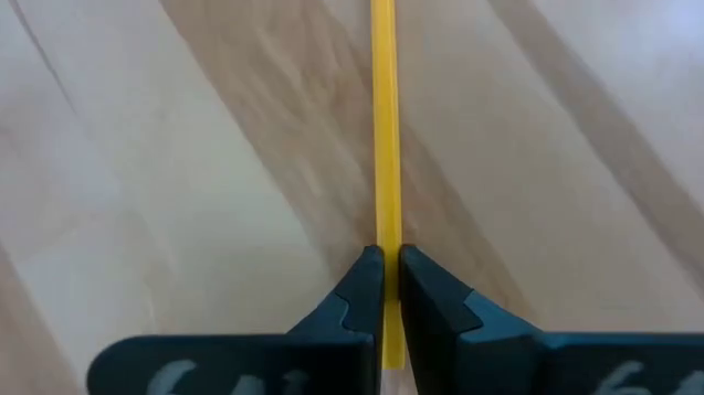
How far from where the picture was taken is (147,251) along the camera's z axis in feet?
0.38

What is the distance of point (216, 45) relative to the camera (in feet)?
0.39

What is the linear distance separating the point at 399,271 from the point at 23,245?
12.2 cm

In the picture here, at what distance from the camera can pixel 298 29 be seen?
0.12 metres

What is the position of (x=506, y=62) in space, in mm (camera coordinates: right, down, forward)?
(49, -43, 112)

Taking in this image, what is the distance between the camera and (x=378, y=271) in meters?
0.09

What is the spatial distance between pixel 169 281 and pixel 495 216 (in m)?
0.10

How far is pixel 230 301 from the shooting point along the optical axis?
112mm

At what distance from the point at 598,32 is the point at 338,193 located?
0.10 m

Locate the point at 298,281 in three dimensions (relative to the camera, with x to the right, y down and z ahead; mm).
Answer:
(-16, 26, 111)

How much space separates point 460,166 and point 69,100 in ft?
0.42

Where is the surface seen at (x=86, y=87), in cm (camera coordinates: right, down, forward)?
(-8.8, -3.6, 11.9)

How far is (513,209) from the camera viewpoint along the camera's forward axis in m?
0.11

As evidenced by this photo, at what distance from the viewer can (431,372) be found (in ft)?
0.23

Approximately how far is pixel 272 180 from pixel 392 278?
4.8cm

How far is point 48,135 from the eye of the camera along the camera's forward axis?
0.12 metres

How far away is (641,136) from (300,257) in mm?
112

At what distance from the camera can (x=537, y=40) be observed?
0.11 m
